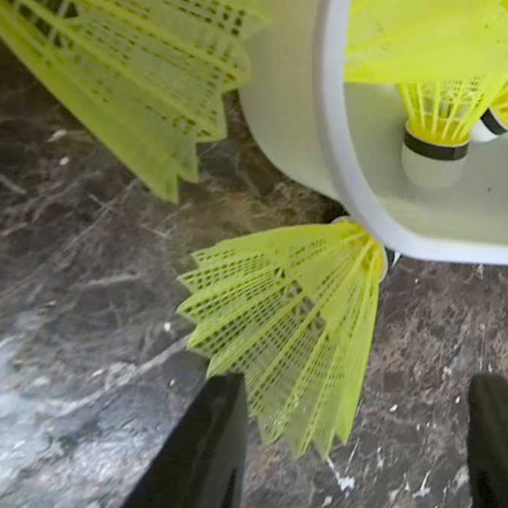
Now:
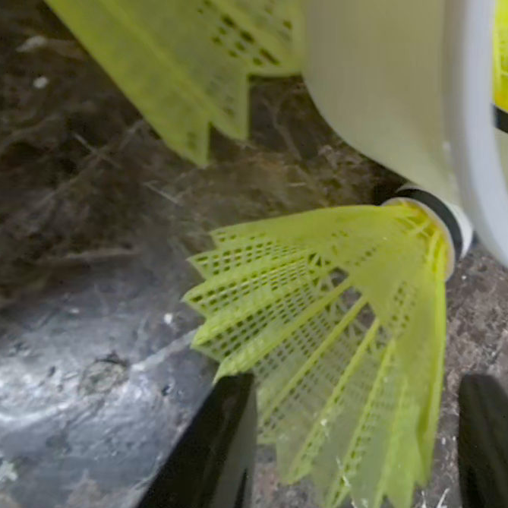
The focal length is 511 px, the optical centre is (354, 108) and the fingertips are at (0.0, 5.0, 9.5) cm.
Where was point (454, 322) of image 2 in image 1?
[412, 320]
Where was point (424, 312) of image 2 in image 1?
[364, 304]
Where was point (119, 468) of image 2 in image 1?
[138, 448]
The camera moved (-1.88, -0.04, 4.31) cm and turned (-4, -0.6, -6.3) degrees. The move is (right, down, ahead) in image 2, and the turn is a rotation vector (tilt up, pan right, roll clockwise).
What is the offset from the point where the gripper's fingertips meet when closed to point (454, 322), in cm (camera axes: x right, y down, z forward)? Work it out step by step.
Match in image 1: (412, 320)
Lens distortion: small
With the camera's turn undone = (412, 320) rotated by (4, 0.6, 6.3) degrees = (395, 285)
Disparity in x = 395 - 454 = -59 px
Pixels from centre = 395 - 354 = 41 px
Depth = (focal length × move right - pixels from centre × move ahead) / disparity = (511 × (-1.88) - 41 × 4.31) / (-59) = (-960.68 - 176.71) / (-59) = -1137.39 / (-59) = 19.3 cm
Right of the camera ≈ 3.8 cm
Down from the camera ≈ 7.6 cm
Offset = (right, down, depth) - fingertips = (3.8, 7.6, 19.3) - (0.0, 5.0, 9.5) = (3.8, 2.6, 9.8) cm
Would the fingertips close on that exact spot? no
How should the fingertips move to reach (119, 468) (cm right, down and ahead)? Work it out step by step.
Match in image 1: (138, 448)
Lens distortion: small
With the camera's turn undone = (138, 448) rotated by (4, 0.6, 6.3) degrees = (120, 374)
Disparity in y = 374 - 468 = -94 px
Pixels from centre = 374 - 108 = 266 px
Depth = (focal length × move down - pixels from centre × move ahead) / disparity = (511 × (-0.04) - 266 × 4.31) / (-94) = (-20.44 - 1146.46) / (-94) = -1166.9 / (-94) = 12.4 cm
Right of the camera ≈ -5.7 cm
Down from the camera ≈ 8.2 cm
Offset = (right, down, depth) - fingertips = (-5.7, 8.2, 12.4) - (0.0, 5.0, 9.5) = (-5.7, 3.2, 2.9) cm
Would the fingertips close on that exact spot? no
